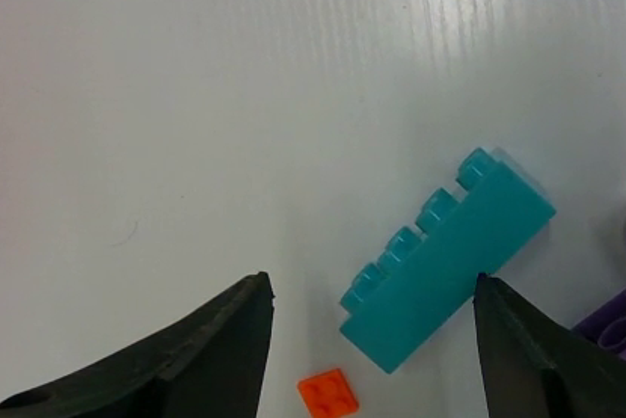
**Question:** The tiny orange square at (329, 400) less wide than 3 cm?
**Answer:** yes

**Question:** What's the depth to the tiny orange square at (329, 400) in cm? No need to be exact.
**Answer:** 20

